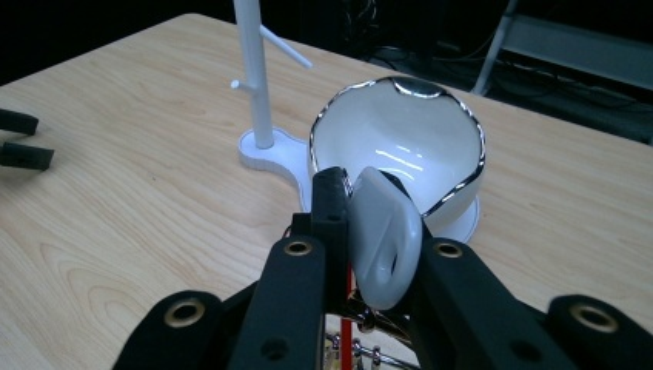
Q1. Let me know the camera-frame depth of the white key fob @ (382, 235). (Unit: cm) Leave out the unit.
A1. 8.1

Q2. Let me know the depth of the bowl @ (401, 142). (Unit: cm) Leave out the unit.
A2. 28.3

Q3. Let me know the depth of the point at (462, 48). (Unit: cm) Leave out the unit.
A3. 188.9

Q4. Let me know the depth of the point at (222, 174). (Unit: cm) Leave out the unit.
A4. 35.5

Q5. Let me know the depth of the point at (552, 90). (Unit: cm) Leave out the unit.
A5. 164.6

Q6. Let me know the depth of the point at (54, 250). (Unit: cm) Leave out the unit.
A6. 29.1

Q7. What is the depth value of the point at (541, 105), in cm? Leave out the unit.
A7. 155.5

